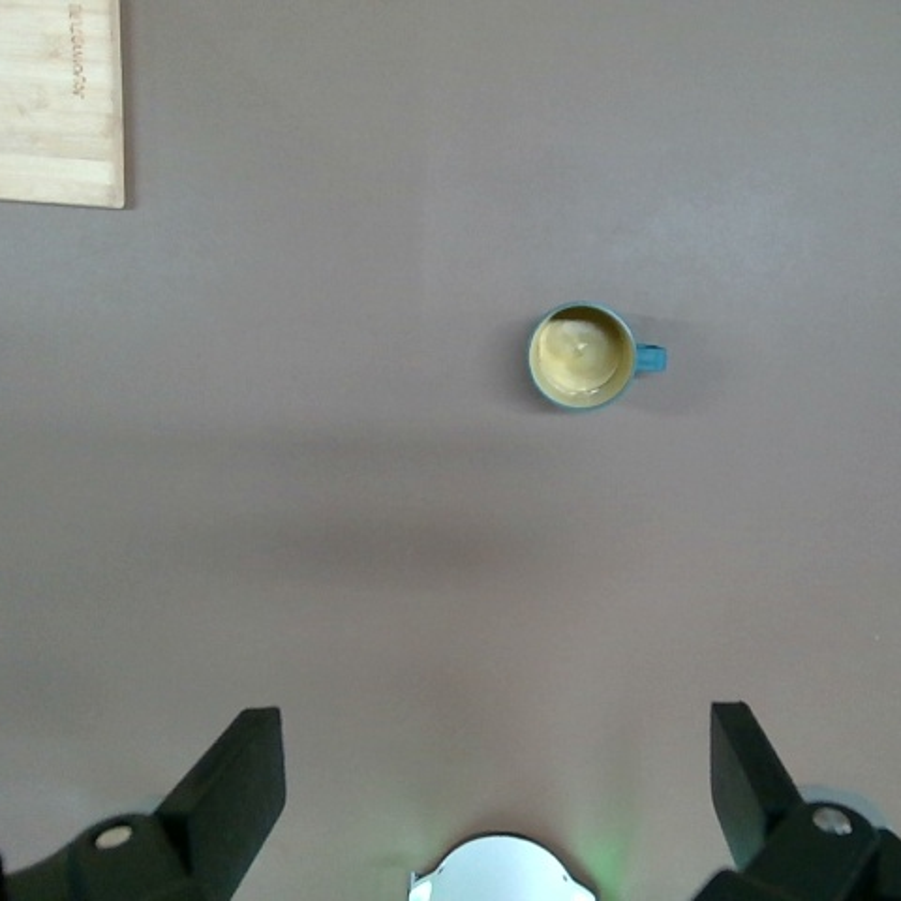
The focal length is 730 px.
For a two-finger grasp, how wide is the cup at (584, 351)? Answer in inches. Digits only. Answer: 3.6
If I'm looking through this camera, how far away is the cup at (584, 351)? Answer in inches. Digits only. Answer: 24.7
